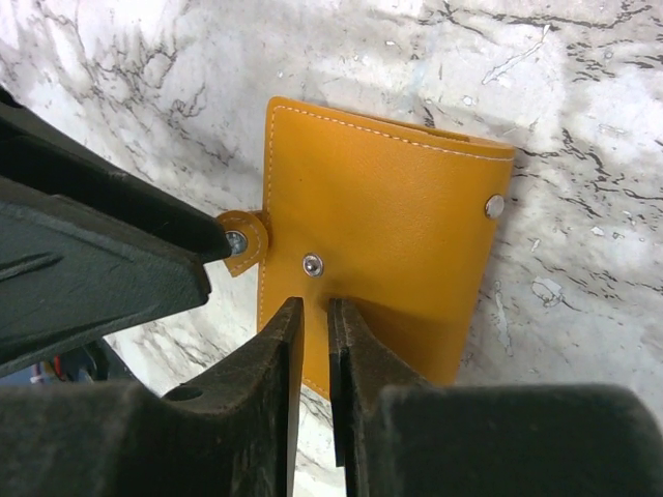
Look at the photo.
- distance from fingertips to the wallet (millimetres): 33
